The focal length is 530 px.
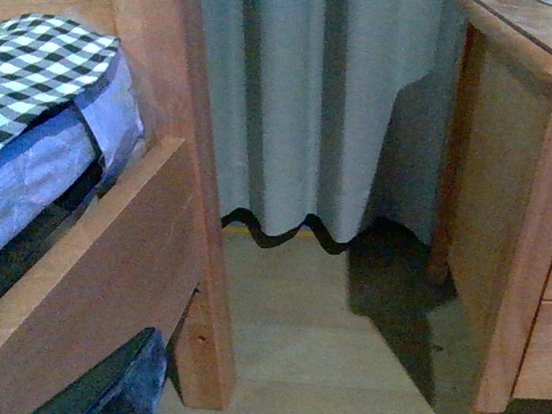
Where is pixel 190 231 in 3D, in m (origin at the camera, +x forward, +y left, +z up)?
(0.520, 0.081, -0.024)

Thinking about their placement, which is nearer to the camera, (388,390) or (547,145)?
(547,145)

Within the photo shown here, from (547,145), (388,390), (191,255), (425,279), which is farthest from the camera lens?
(425,279)

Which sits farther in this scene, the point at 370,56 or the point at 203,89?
the point at 370,56

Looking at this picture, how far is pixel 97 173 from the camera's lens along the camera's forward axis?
1.343 feet

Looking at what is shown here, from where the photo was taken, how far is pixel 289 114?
0.915m

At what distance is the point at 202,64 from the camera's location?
20.62 inches

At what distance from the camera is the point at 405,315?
845 millimetres

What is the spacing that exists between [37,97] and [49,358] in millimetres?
163

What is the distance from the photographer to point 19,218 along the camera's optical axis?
0.322 metres

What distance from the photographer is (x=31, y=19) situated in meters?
0.456

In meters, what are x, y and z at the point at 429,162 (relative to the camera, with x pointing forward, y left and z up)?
(0.924, -0.272, 0.079)

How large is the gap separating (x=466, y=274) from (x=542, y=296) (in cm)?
15.5

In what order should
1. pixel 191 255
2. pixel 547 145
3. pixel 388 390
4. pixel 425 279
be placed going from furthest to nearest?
pixel 425 279, pixel 388 390, pixel 191 255, pixel 547 145

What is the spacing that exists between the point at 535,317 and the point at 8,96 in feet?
1.577

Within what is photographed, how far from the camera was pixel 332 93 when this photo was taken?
89.4 cm

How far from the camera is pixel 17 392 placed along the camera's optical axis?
0.895 feet

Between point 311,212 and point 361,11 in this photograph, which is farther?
point 311,212

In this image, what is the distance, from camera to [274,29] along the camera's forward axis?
2.710ft

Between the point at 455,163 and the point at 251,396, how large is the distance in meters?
0.426

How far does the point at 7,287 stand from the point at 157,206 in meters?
0.149

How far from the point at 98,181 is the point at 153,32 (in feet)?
0.452

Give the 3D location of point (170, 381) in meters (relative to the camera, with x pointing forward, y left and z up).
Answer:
(0.736, 0.145, -0.242)
